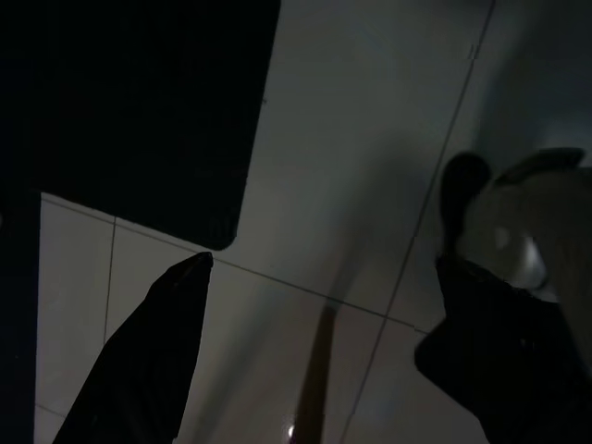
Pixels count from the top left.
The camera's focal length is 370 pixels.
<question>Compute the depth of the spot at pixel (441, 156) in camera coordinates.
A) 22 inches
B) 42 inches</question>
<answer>A</answer>
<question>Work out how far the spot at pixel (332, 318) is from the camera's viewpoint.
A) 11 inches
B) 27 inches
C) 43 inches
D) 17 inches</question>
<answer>B</answer>
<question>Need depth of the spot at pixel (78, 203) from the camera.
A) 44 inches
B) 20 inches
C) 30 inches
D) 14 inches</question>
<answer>C</answer>
